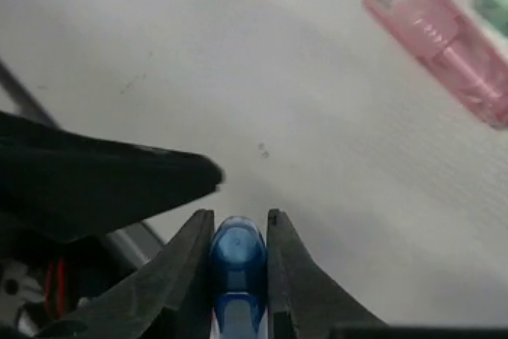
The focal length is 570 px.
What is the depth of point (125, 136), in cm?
37.3
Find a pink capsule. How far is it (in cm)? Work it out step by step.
Position in the image: (405, 2)
Edge pixels: (427, 67), (471, 23)
Apparent size = sqrt((471 - 427)^2 + (67 - 23)^2) = 62 px
Physical size ≈ 2.4 cm
Distance = focal length * physical size / apparent size = 570 * 2.4 / 62 = 22.1 cm
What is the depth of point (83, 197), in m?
0.181
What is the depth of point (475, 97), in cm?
21.9
